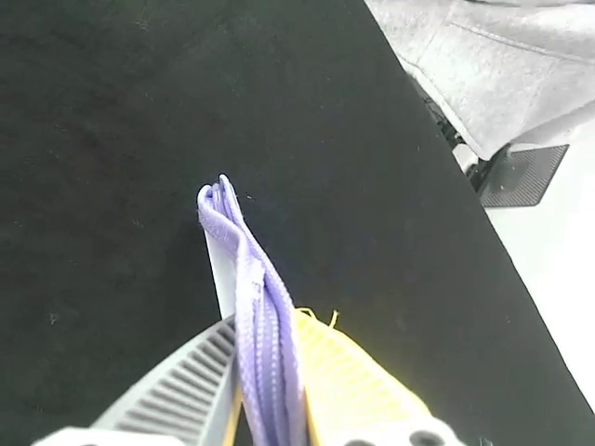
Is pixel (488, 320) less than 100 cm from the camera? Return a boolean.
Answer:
true
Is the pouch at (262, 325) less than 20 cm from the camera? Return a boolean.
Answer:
true
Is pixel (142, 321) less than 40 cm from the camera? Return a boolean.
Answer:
true
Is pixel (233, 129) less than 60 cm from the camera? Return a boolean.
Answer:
true
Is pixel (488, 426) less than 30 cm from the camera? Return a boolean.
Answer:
false
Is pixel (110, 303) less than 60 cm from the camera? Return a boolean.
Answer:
true
